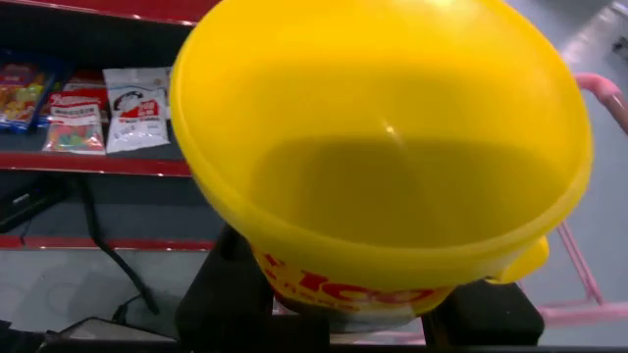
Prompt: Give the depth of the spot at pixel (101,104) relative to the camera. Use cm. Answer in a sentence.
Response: I'd say 76.6 centimetres.

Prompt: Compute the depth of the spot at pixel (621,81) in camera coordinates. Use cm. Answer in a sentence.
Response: The depth is 236.9 centimetres.

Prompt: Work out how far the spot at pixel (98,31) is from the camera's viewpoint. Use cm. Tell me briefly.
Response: Approximately 79.6 centimetres.

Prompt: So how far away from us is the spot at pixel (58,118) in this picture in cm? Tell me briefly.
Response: Around 74.1 centimetres.

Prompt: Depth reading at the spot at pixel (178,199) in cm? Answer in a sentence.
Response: It's about 113.1 centimetres away.

